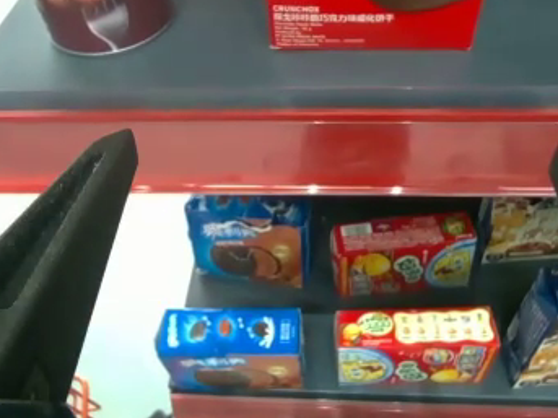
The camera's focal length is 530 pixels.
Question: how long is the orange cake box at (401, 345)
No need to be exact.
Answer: Looks like 149 mm.

